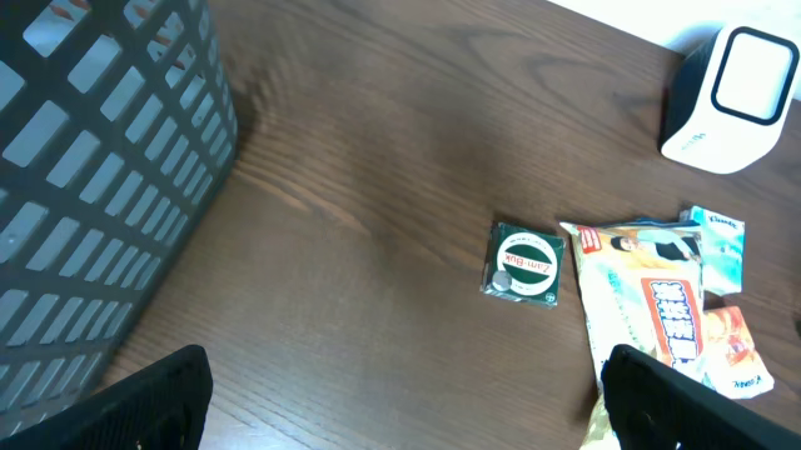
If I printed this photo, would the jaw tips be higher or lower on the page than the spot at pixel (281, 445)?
higher
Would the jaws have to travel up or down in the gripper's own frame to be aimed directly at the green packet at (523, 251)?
down
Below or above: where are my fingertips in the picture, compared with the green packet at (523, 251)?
below
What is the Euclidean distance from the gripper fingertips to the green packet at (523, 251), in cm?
28.5
